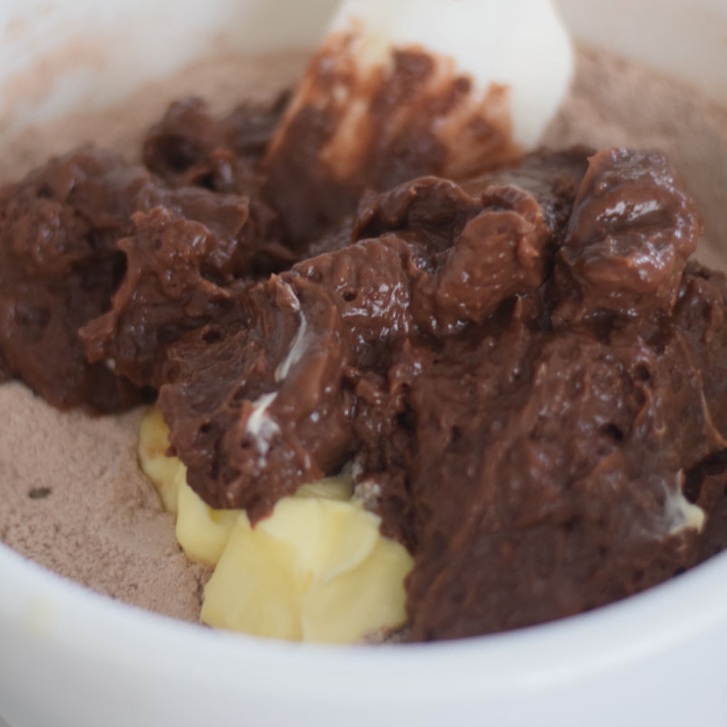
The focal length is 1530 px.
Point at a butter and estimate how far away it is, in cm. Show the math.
Position in the image: (285, 557)
Edge pixels: (141, 468), (403, 616)
Size in pixels = sqrt((403 - 141)**2 + (616 - 468)**2) = 301 px
Physical size ~ 4.9 cm
Distance = focal length * physical size / size in pixels = 1530 * 4.9 / 301 = 24.9 cm
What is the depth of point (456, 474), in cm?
24.5
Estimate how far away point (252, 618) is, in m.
0.252
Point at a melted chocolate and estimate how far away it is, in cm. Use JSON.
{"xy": [397, 347], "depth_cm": 25.7}
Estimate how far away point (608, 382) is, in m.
0.250
